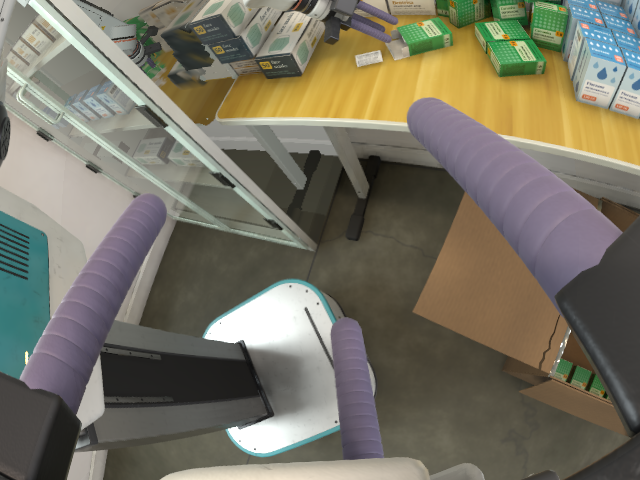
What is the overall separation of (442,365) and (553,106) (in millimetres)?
878

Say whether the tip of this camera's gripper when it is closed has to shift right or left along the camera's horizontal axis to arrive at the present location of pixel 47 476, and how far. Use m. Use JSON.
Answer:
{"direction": "left", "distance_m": 0.050}

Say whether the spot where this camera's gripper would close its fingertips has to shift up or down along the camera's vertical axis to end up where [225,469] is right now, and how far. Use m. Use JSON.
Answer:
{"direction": "down", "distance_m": 0.037}

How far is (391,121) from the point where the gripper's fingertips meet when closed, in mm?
440

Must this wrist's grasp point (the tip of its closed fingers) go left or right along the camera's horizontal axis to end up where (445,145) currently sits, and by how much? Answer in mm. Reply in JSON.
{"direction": "right", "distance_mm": 39}

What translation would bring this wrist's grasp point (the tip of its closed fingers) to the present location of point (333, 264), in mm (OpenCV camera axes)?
(59, 101, 1139)

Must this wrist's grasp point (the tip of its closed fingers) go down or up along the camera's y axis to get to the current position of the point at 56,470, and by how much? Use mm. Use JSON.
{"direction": "down", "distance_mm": 56}

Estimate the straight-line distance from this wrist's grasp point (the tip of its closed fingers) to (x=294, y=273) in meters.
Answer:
1.193

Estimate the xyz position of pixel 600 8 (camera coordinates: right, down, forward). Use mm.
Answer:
(517, -427, 339)

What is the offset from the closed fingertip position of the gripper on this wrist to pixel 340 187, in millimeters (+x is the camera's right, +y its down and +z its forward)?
(94, -218, 1251)

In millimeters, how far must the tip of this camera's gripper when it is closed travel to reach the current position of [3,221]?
345

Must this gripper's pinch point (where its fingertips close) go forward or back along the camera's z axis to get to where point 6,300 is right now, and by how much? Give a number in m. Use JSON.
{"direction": "forward", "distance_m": 0.061}

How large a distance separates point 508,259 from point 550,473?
64.9 cm

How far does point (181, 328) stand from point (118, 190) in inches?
27.84

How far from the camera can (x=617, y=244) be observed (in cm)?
3.2

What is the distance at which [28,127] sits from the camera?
844mm

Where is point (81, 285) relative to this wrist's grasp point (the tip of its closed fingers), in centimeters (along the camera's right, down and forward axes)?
(-6.1, 1.9, -6.5)

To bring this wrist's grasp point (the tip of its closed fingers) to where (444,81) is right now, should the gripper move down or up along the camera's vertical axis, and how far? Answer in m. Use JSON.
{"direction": "up", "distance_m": 0.276}

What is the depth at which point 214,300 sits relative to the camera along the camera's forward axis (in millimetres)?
1406

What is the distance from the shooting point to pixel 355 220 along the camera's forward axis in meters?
1.269
